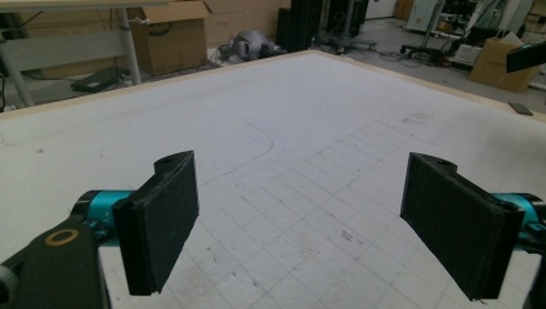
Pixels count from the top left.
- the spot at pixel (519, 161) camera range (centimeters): 29.9
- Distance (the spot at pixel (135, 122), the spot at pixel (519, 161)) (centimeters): 42.4
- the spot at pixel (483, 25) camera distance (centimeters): 290.8
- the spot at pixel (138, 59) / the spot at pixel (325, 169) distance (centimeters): 240.2
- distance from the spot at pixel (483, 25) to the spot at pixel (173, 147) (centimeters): 374.8
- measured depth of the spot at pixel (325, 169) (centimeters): 26.4
